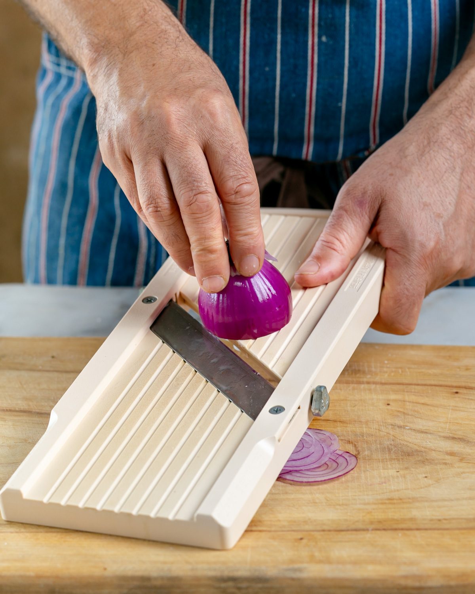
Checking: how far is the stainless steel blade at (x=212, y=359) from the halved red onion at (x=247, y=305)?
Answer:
About 4.4 centimeters
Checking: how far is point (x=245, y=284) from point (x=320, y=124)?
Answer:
About 25.8 centimeters
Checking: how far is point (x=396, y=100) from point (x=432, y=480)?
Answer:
About 34.7 centimeters
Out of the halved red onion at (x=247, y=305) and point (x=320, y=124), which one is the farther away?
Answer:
Point (x=320, y=124)
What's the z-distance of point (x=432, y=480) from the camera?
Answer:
About 64.1 centimeters
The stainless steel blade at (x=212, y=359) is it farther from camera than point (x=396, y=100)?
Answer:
Nope
